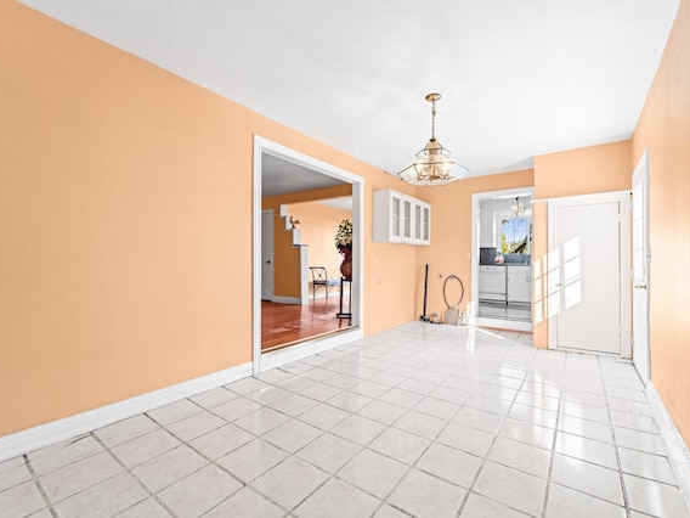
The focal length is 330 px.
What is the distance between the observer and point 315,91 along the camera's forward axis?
3006 mm

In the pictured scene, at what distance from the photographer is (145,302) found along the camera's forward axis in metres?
2.59

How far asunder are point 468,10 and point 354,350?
145 inches

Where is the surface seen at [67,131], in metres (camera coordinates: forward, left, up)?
(2.22, 1.84, 0.85)

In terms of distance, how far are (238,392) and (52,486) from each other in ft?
4.42

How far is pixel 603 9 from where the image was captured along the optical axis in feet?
6.50

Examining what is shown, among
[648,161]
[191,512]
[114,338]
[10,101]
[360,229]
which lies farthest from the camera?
[360,229]

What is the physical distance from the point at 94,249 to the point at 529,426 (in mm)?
3352

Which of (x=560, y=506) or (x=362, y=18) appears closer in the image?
(x=560, y=506)

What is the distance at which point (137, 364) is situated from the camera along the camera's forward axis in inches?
99.9

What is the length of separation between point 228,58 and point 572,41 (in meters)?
2.54

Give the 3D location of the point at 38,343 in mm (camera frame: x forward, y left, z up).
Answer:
(2095, 1922, -531)

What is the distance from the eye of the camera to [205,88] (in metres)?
2.98

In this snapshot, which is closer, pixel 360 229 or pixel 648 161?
pixel 648 161

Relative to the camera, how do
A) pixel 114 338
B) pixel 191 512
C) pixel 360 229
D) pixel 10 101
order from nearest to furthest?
pixel 191 512 → pixel 10 101 → pixel 114 338 → pixel 360 229

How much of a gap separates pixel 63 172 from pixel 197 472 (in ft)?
6.82

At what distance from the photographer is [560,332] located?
435cm

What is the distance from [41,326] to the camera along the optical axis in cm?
211

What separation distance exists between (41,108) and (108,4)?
778mm

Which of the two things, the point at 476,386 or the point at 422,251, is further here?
the point at 422,251

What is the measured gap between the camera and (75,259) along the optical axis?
2.26m

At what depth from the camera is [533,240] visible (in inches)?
183

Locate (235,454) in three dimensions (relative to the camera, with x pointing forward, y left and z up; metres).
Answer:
(2.01, 0.67, -1.20)
